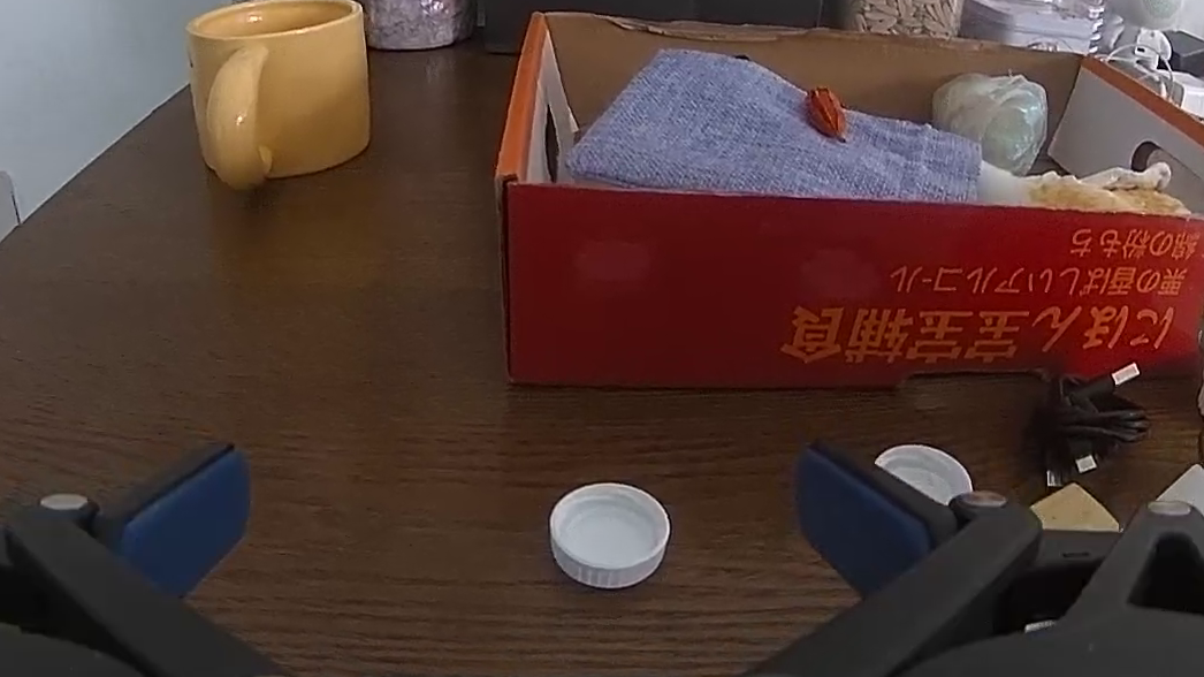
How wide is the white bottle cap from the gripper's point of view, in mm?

30 mm

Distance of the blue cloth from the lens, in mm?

298 mm

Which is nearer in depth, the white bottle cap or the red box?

The white bottle cap

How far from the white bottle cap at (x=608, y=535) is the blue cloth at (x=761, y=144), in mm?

155 mm

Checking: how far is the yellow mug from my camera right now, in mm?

409 mm

